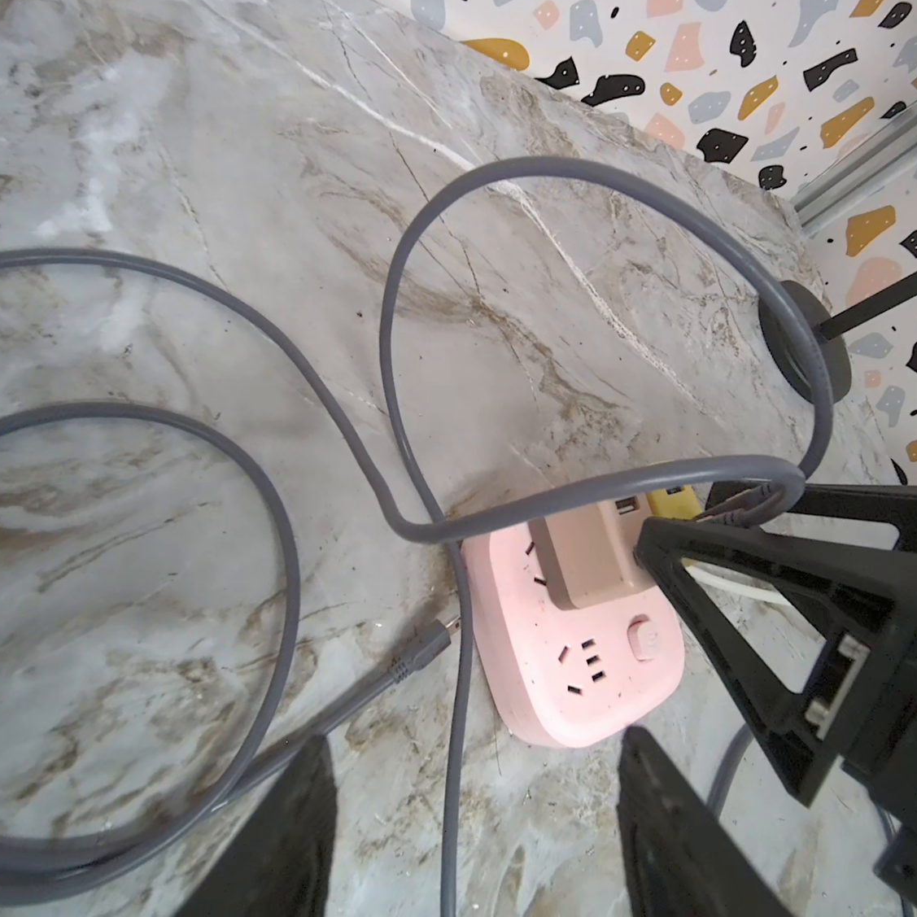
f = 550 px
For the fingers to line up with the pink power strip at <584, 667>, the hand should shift 5 cm to the right.
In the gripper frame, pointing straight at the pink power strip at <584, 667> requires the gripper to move down.
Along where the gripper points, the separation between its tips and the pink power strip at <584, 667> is 10 cm.
